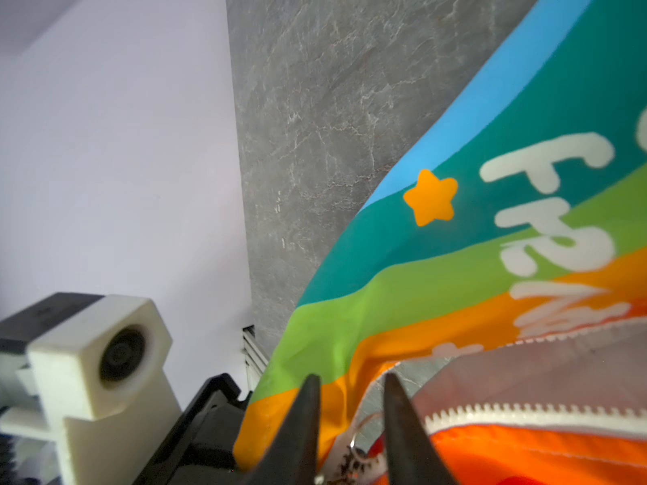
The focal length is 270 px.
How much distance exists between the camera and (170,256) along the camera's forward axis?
1.767 ft

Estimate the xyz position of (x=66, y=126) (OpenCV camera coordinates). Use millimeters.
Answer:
(-376, -162, 441)

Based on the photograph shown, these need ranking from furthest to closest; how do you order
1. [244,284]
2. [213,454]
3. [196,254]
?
[244,284] > [196,254] > [213,454]

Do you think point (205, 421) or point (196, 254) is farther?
point (196, 254)

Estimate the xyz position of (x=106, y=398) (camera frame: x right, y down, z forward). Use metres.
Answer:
(-0.074, 0.051, 0.105)

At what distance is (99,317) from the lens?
0.110 meters

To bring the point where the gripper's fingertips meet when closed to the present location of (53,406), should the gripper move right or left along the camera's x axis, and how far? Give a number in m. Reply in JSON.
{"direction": "left", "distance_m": 0.098}

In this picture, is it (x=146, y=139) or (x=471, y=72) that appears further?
(x=146, y=139)

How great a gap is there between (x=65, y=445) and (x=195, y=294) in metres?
0.498

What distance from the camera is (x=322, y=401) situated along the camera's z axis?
0.121 m

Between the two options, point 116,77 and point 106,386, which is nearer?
point 106,386

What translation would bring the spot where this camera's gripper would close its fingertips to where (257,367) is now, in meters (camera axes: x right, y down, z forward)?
(-0.143, 0.200, 0.505)

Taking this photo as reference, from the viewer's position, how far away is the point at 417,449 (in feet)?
0.202

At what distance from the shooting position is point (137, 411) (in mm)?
131

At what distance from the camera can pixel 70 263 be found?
1.542 ft

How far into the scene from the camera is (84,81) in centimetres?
44.2

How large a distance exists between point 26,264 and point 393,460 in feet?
1.916

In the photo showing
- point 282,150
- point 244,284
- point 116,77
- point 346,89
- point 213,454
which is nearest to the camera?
point 213,454

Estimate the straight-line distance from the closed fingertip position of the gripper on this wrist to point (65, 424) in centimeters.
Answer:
9.7

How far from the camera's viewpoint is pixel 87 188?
1.522 feet

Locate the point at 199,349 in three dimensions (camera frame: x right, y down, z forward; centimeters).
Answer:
(-25.4, 20.9, 60.6)

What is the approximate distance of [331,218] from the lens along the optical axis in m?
0.293

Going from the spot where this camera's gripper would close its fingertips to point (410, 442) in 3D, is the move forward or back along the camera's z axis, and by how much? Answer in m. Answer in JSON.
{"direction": "back", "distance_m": 0.032}

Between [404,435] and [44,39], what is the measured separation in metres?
0.616

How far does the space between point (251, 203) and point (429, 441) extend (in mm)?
466

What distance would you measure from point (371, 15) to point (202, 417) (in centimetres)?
27.6

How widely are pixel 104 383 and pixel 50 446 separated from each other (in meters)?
0.032
